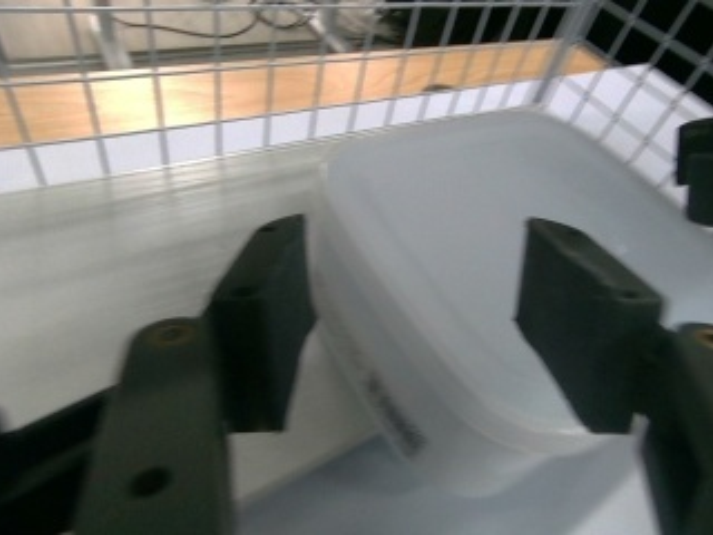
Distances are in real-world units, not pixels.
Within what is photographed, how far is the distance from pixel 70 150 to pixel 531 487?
0.255 meters

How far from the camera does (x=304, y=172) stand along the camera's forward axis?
0.255m

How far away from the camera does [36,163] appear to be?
0.227 meters

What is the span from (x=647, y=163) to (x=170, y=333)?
0.379m

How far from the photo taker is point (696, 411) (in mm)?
60

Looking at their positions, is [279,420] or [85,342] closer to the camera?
[279,420]

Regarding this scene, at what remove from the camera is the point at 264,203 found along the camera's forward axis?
23.2 centimetres

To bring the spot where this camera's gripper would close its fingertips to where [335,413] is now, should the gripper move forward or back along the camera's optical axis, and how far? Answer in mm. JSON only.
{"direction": "forward", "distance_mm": 56}

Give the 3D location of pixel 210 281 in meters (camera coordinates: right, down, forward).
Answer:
(-0.057, 0.006, 0.195)

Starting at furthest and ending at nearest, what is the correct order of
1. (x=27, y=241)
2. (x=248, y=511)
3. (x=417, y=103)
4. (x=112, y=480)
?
1. (x=417, y=103)
2. (x=27, y=241)
3. (x=248, y=511)
4. (x=112, y=480)

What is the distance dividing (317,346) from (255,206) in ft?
0.269

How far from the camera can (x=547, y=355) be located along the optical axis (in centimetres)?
9.5

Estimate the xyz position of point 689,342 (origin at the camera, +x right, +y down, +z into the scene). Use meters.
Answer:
(0.049, 0.011, 0.068)

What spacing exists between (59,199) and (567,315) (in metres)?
0.212

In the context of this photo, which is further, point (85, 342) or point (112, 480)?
point (85, 342)

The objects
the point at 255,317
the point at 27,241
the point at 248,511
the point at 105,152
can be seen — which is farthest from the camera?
the point at 105,152

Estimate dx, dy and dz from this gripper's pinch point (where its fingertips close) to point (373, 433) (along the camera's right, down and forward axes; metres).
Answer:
(-0.010, 0.056, 0.058)

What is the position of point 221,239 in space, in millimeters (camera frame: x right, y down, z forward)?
(-57, -12, 211)

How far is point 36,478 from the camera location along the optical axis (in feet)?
0.201

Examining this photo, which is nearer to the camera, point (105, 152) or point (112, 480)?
point (112, 480)

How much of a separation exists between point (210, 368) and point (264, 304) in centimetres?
1.4

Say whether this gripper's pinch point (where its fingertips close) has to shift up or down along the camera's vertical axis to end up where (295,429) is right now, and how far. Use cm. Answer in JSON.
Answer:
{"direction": "down", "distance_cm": 5.1}

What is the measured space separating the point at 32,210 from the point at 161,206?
5.0 cm

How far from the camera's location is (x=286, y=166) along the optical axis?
0.256m

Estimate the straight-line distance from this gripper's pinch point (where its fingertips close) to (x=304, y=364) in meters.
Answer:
0.082

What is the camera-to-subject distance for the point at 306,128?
29.4 cm

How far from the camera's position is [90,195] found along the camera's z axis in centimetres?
21.8
